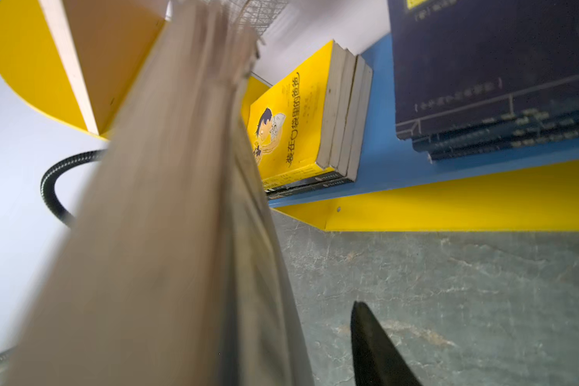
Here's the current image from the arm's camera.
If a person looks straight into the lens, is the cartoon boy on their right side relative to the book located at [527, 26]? Yes
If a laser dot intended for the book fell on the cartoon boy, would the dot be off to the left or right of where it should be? Left
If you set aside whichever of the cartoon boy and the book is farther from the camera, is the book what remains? Yes
